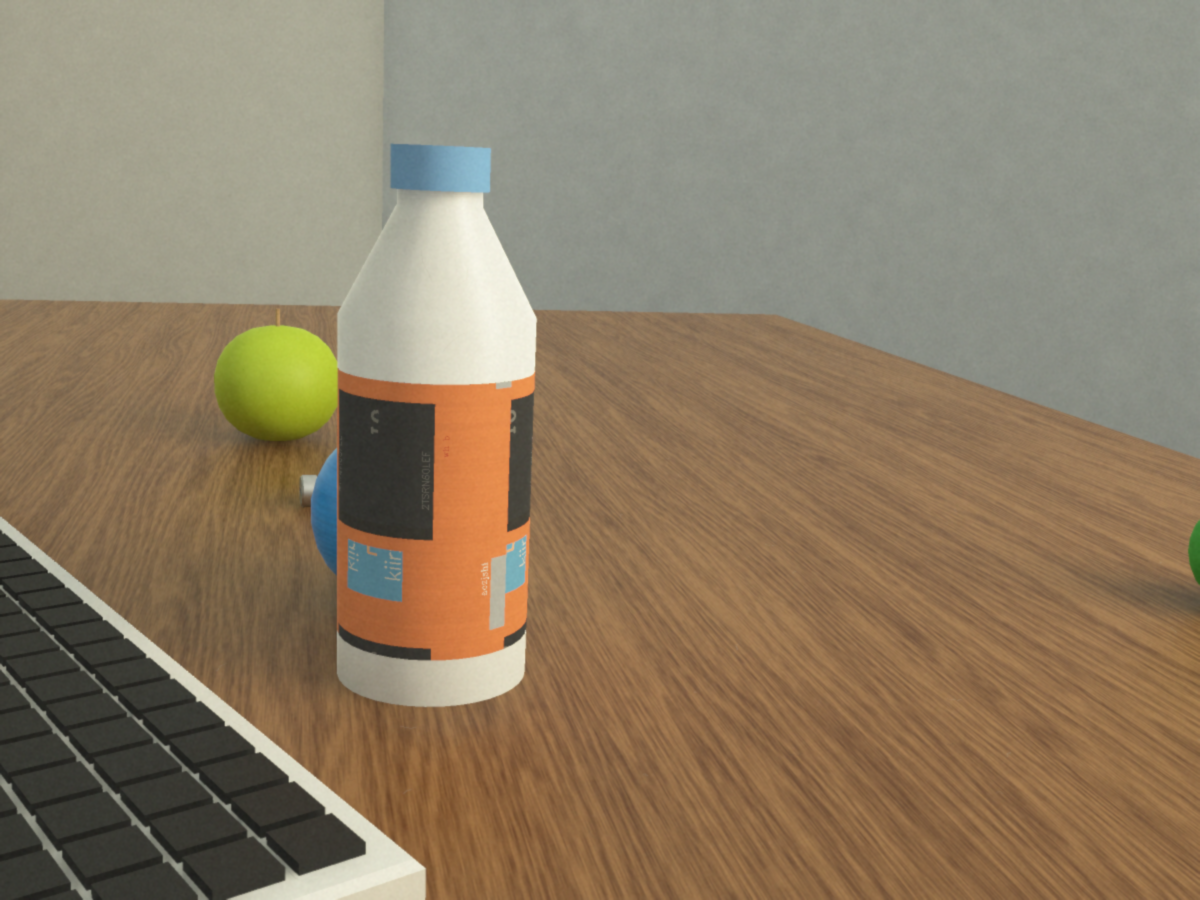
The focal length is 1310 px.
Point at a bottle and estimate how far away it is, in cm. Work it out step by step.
Pixel: (434, 446)
Edges: (430, 706), (440, 146)
Size in pixels = sqrt((440 - 430)**2 + (706 - 146)**2) = 560 px
Actual size ~ 16.8 cm
Depth = focal length * actual size / size in pixels = 1310 * 16.8 / 560 = 39.3 cm
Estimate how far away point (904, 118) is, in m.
2.900
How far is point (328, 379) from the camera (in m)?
0.744
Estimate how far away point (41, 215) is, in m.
3.094
